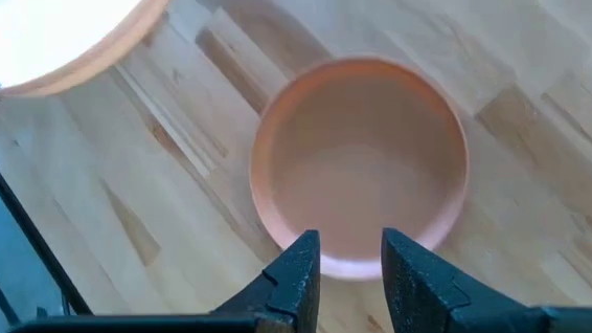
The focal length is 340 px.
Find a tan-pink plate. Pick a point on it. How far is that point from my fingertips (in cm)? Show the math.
Where the fingertips would meet: pixel (351, 244), depth ≈ 10.9 cm
Tan-pink plate: pixel (360, 164), depth ≈ 30.1 cm
Forward = object depth − fingertip depth = 30.1 − 10.9 = 19.2 cm
Right of the fingertips ≈ 2.6 cm
Down from the fingertips ≈ -3.8 cm
Total distance = √(forward² + right² + down²) = √(19.2² + 2.6² + (-3.8)²) = 19.7 cm
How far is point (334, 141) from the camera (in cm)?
30.8
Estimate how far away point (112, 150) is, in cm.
38.6
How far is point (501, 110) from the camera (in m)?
0.266
